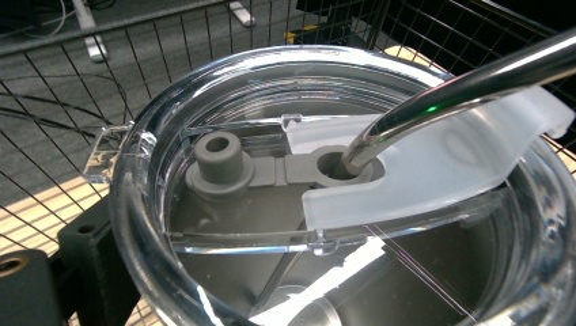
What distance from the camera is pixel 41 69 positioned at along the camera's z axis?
1.270 meters

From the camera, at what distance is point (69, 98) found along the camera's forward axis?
46.99 inches

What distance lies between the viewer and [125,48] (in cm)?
139.6
